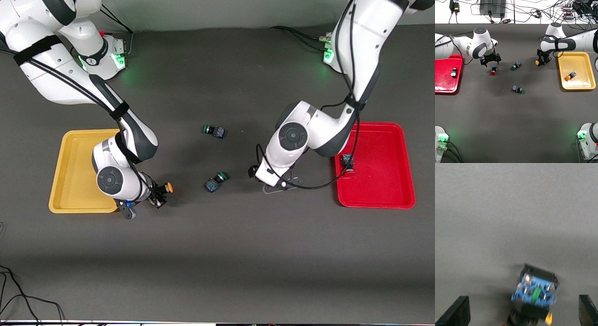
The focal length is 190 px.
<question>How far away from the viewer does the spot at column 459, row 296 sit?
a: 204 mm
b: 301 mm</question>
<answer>a</answer>
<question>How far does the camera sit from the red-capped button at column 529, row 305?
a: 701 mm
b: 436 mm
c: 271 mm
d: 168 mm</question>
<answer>d</answer>
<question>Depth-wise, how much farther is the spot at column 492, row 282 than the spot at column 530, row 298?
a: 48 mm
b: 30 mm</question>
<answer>b</answer>
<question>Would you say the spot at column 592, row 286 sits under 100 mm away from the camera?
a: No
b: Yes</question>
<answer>a</answer>
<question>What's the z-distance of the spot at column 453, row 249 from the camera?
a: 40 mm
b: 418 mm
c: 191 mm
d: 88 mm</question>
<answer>c</answer>
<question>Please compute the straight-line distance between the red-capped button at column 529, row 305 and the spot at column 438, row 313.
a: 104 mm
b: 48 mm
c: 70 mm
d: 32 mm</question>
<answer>a</answer>
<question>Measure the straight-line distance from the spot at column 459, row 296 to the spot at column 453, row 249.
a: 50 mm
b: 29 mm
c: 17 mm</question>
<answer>a</answer>
